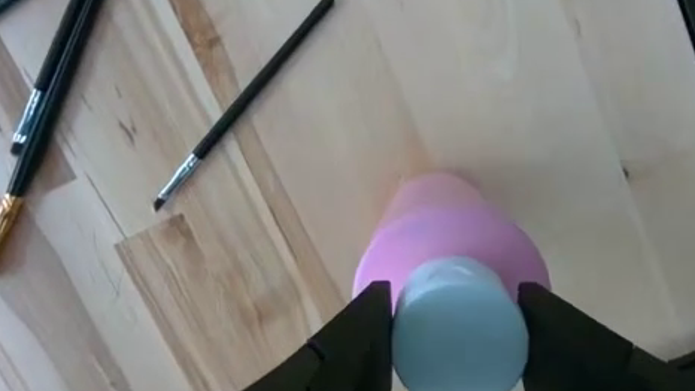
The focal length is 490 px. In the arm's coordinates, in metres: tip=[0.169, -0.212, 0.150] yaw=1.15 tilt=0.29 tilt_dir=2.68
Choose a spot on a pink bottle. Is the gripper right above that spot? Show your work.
Pink bottle: pixel (449, 263)
Spot straight below the gripper: (453, 314)
Offset right in the picture ~ -0.001 m
Offset up in the picture ~ 0.013 m
Picture right, in the arm's axes = (cos(yaw), sin(yaw)) = (cos(1.15), sin(1.15)) = (0.408, 0.913)
Picture up, in the arm's axes = (-sin(yaw), cos(yaw)) = (-0.913, 0.408)
Move = offset right * picture right + offset up * picture up = -0.001 * (0.408, 0.913) + 0.013 * (-0.913, 0.408) = (-0.012, 0.004) m
New position = tip + move = (0.169, -0.212) + (-0.012, 0.004) = (0.157, -0.208) m
Length of the move = sqrt((-0.012)**2 + 0.004**2) = 0.013 m
Lined up (within 0.02 m)? 0.013 < 0.02, so yes
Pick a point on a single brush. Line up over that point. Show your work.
Single brush: pixel (242, 102)
Spot straight below the gripper: (453, 314)
Offset right in the picture ~ -0.094 m
Offset up in the picture ~ 0.076 m
Picture right, in the arm's axes = (cos(yaw), sin(yaw)) = (cos(1.15), sin(1.15)) = (0.408, 0.913)
Picture up, in the arm's axes = (-sin(yaw), cos(yaw)) = (-0.913, 0.408)
Move = offset right * picture right + offset up * picture up = -0.094 * (0.408, 0.913) + 0.076 * (-0.913, 0.408) = (-0.108, -0.055) m
New position = tip + move = (0.169, -0.212) + (-0.108, -0.055) = (0.061, -0.267) m
Length of the move = sqrt((-0.108)**2 + (-0.055)**2) = 0.121 m
Lined up before moving (within 0.02 m)? 0.121 >= 0.02, so no
